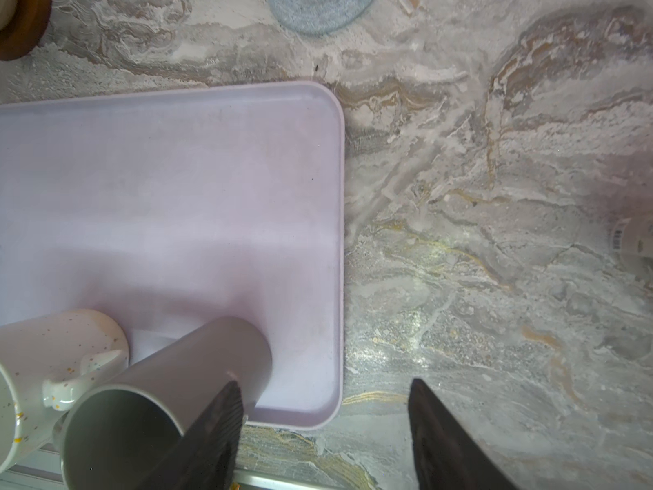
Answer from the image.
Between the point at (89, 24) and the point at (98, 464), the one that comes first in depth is the point at (98, 464).
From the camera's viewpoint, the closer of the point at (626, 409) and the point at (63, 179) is the point at (626, 409).
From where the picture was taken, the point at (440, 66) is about 21.8 cm away.
